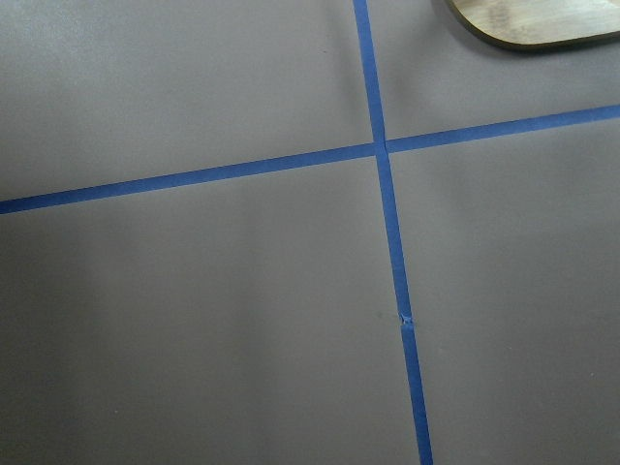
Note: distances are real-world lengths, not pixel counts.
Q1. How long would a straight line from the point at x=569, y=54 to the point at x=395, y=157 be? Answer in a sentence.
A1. The straight-line distance between the point at x=569, y=54 and the point at x=395, y=157 is 15.0cm.

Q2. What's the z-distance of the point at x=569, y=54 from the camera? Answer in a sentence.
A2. The depth of the point at x=569, y=54 is 33.7cm.

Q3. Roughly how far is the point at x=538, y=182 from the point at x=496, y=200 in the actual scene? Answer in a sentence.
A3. A straight line from the point at x=538, y=182 to the point at x=496, y=200 would be 3.4cm long.

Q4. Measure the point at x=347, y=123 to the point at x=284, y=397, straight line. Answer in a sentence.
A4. The estimated distance from the point at x=284, y=397 to the point at x=347, y=123 is 21.9cm.

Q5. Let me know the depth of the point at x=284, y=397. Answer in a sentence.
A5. The distance from the camera to the point at x=284, y=397 comes out to 35.3cm.

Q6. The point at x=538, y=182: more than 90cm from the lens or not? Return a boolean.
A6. false

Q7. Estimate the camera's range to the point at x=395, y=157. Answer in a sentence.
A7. From where the picture was taken, the point at x=395, y=157 is about 34.5cm away.

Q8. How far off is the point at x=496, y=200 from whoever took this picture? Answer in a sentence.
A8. Measured from the camera, the point at x=496, y=200 is 34.2cm away.

